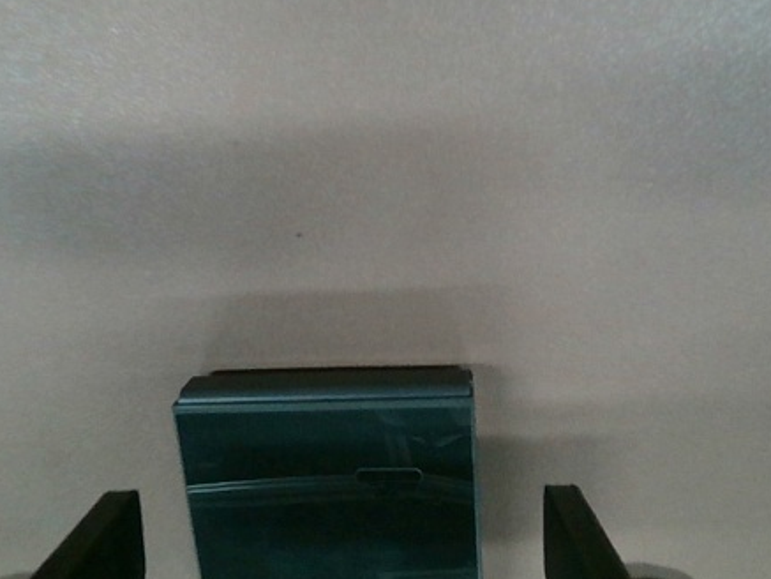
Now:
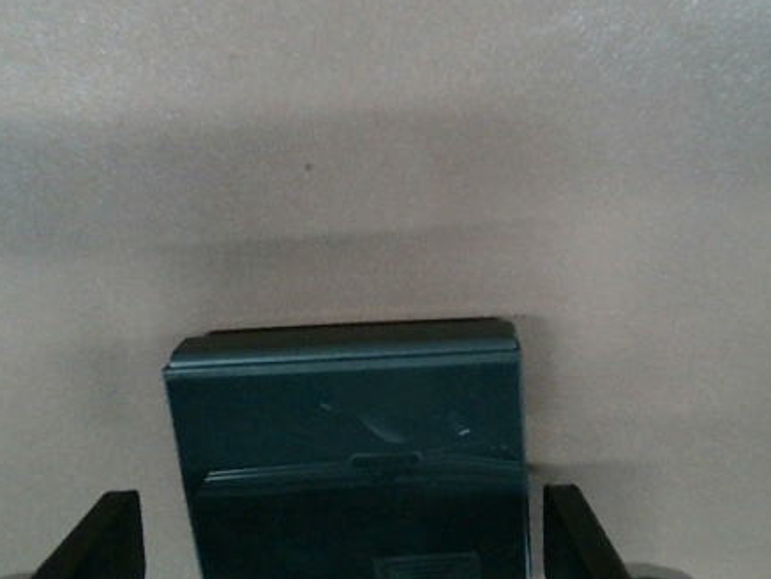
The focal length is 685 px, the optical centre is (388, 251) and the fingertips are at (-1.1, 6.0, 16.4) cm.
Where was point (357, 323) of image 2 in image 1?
[340, 366]
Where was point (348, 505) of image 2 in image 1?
[330, 520]
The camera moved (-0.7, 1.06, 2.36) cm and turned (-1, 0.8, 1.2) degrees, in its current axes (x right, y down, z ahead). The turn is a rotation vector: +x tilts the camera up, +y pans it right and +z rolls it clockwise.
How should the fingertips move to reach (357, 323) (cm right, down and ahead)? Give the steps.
Same point in image 1: (340, 366)
Lens distortion: small
With the camera's turn undone = (340, 366) rotated by (1, -0.8, -1.2) degrees = (333, 355)
Parallax in y = 355 − 323 = 32 px
Pixels from centre = 355 − 251 = 104 px
Depth = (focal length × move down − pixels from centre × move ahead) ÷ parallax = (685 × 1.06 − 104 × 2.36) ÷ 32 = (726.1 − 245.44) ÷ 32 = 480.66 ÷ 32 = 15.0 cm
Right of the camera = (x − centre x) × depth ÷ focal length = (357 − 388) × 15.0 ÷ 685 = -0.7 cm
Down from the camera = (y − centre y) × depth ÷ focal length = (323 − 251) × 15.0 ÷ 685 = 1.6 cm
Offset = (right, down, depth) − fingertips = (-0.7, 1.6, 15.0) − (-1.1, 6.0, 16.4) = (0.4, -4.4, -1.4) cm
Would closing now pinch that exact spot? no
